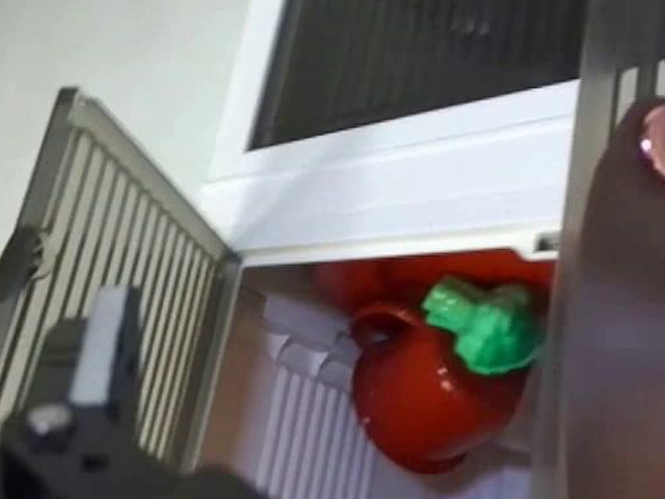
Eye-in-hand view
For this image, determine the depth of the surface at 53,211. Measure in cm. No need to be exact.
36 cm, roughly.
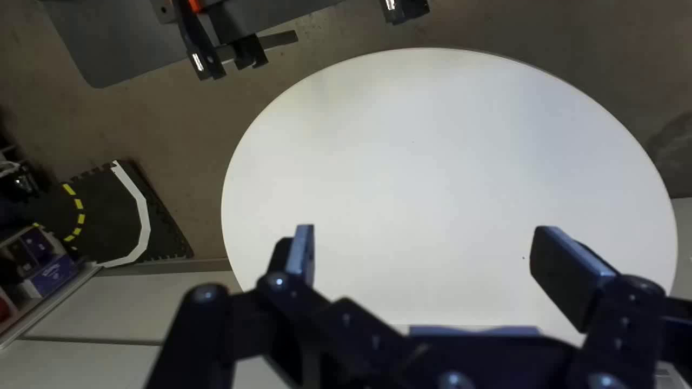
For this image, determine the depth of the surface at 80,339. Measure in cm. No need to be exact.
177 cm, roughly.
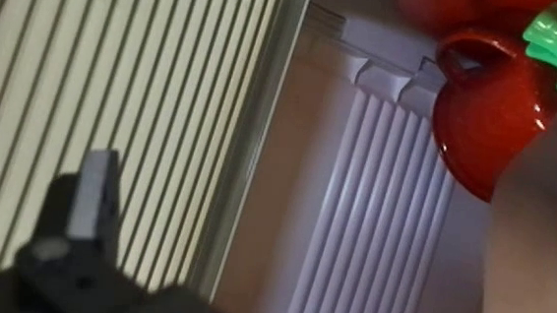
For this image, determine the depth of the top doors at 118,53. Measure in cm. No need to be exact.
27 cm, roughly.
